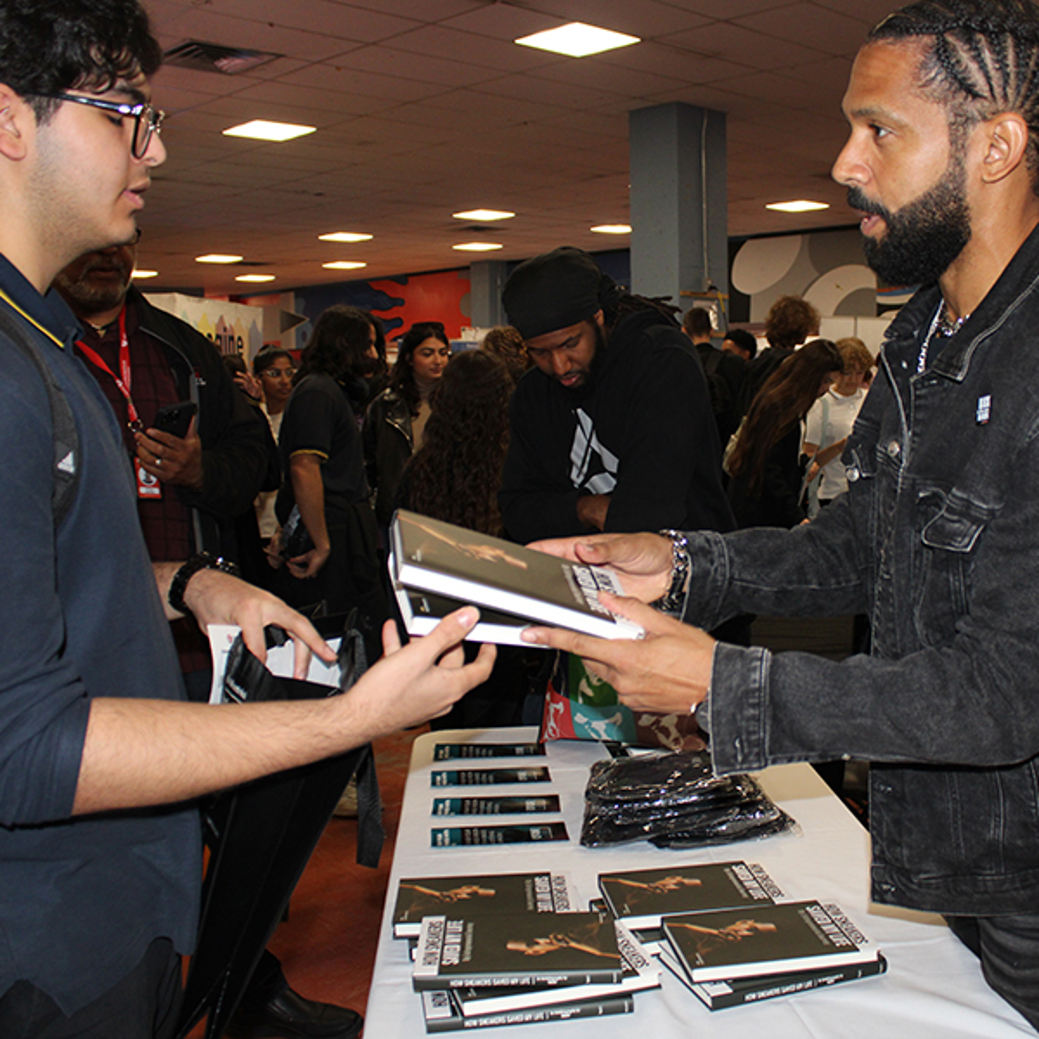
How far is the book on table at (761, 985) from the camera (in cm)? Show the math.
Opposite edges: (659, 960), (887, 965)
True span ≈ 28.3 cm
Apparent span = √((887 - 659)² + (965 - 960)²) = 228 px
Focal length ≈ 1060 px
Distance = focal length · true span / apparent span = 1060 · 28.3 / 228 = 131.6 cm
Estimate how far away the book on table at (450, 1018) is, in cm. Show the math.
Opposite edges: (424, 1011), (631, 1011)
True span ≈ 24.7 cm
Apparent span = 631 - 424 = 207 px
Distance = focal length · true span / apparent span = 1060 · 24.7 / 207 = 126.5 cm
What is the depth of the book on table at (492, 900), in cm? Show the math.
Opposite edges: (393, 909), (569, 901)
True span ≈ 25.6 cm
Apparent span = √((569 - 393)² + (909 - 901)²) = 176 px
Distance = focal length · true span / apparent span = 1060 · 25.6 / 176 = 154.2 cm
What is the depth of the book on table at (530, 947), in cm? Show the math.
Opposite edges: (417, 953), (617, 945)
True span ≈ 25.3 cm
Apparent span = √((617 - 417)² + (953 - 945)²) = 200 px
Distance = focal length · true span / apparent span = 1060 · 25.3 / 200 = 134.1 cm
